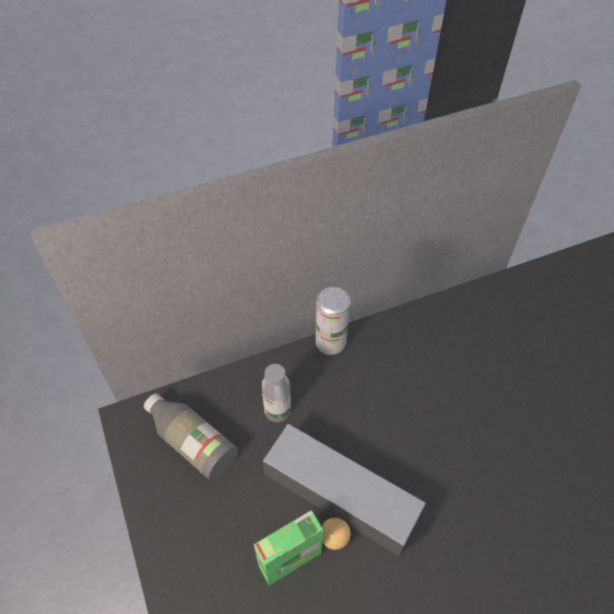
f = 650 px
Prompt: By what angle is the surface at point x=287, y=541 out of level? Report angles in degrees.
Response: 1

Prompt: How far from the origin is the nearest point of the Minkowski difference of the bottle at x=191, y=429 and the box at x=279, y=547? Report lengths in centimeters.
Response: 14.0

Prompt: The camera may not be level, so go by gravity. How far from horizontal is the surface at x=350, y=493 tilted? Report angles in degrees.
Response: 0

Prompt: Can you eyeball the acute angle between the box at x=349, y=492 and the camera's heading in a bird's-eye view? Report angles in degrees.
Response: 59

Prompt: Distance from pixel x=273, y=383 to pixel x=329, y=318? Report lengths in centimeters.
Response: 14.4

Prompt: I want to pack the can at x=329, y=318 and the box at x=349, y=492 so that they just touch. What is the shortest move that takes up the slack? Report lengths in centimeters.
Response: 16.5

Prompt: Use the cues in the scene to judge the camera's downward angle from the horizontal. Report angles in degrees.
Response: 55

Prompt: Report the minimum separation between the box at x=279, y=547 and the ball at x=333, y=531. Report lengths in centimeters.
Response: 0.7

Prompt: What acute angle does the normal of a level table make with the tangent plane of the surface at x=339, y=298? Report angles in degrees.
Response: 90

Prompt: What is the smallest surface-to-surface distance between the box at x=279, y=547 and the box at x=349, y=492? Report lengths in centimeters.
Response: 4.1

